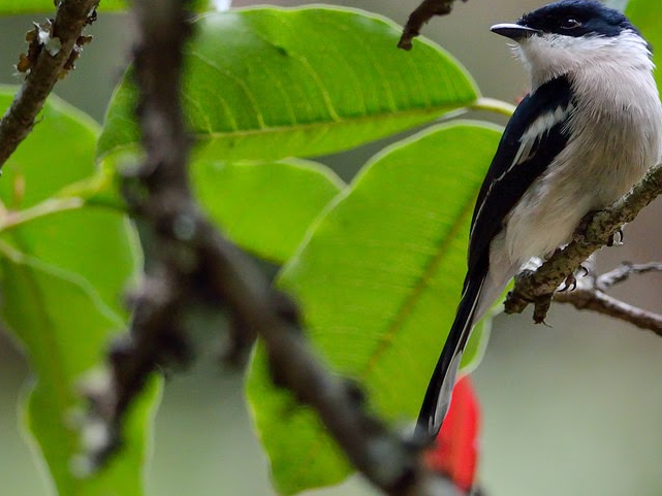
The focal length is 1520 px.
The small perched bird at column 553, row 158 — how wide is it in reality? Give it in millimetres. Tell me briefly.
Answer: Around 42 mm across.
